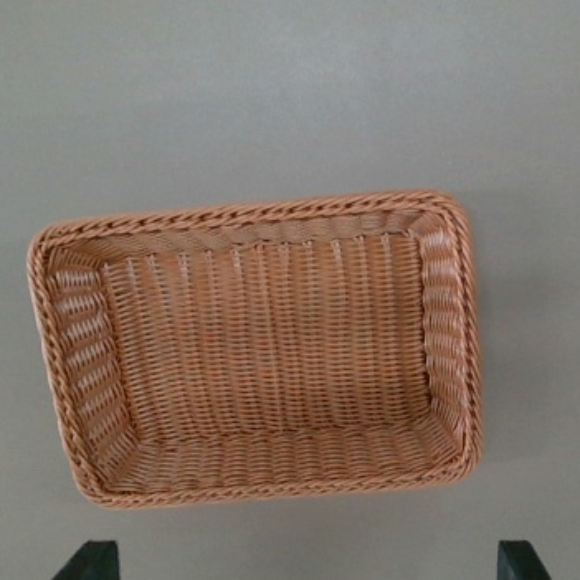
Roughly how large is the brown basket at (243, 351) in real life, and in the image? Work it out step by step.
True size ≈ 33.9 cm
Edge pixels: (48, 368), (474, 333)
Apparent size = √((474 - 48)² + (368 - 333)²) = 427 px
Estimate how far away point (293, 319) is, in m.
0.56
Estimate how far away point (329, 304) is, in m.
0.56
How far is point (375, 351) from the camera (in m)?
0.57
